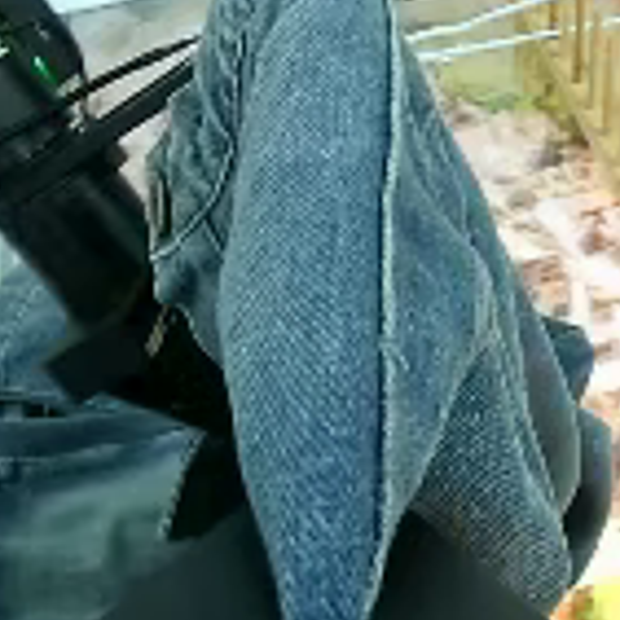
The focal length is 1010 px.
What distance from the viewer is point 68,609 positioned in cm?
50.8

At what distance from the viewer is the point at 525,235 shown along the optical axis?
2.268 ft

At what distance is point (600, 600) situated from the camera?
0.48 meters

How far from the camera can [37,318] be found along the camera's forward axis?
2.167 feet

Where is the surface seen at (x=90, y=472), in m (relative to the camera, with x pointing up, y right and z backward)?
(-0.094, -0.126, -0.574)

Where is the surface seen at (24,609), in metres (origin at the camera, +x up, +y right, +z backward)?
(-0.154, -0.148, -0.511)

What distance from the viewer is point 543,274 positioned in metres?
0.66

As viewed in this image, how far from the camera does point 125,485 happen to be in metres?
0.56

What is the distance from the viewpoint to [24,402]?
0.63 metres

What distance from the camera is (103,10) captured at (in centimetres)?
104.7

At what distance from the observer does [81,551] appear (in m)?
0.53

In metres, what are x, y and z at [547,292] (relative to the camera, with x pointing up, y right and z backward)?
(0.011, 0.152, -0.646)
